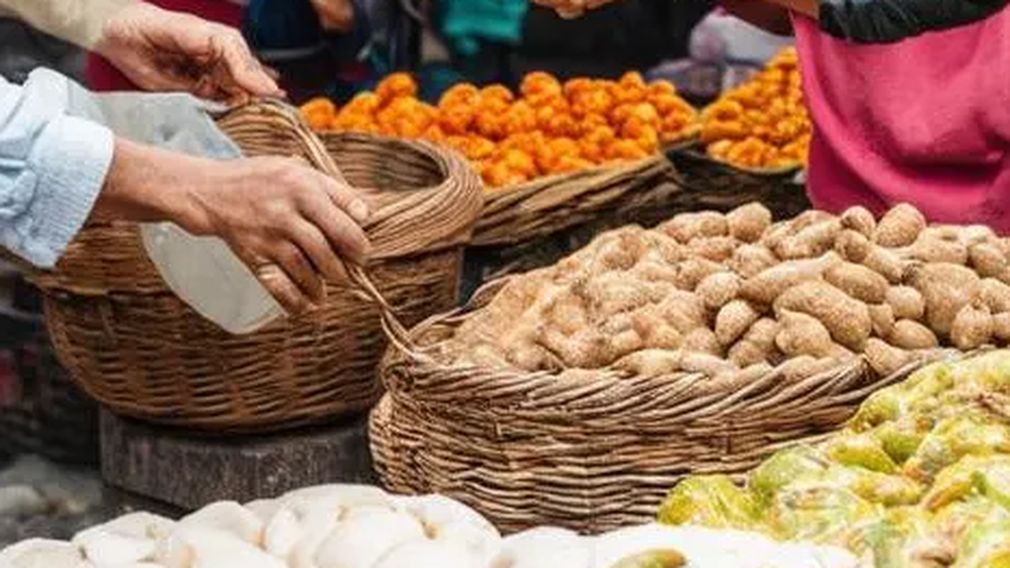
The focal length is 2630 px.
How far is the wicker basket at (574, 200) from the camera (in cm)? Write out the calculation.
Edges: (475, 224), (677, 184)
True span ≈ 38.2 cm
Span in the image = √((677 − 475)² + (224 − 184)²) = 206 px
Depth = focal length × true span / span in the image = 2630 × 38.2 / 206 = 487.7 cm
